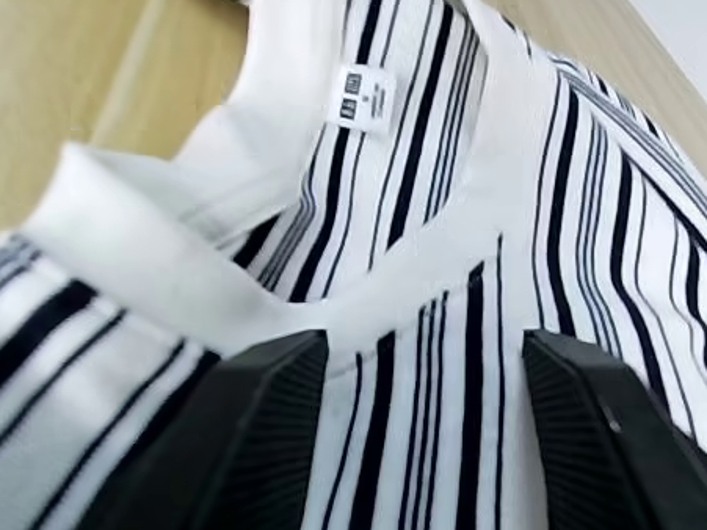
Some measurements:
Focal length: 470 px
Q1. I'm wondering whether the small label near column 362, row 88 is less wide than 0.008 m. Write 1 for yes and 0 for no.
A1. 0

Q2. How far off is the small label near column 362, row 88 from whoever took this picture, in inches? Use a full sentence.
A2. The camera is separated from the small label near column 362, row 88 by 6.2 in.

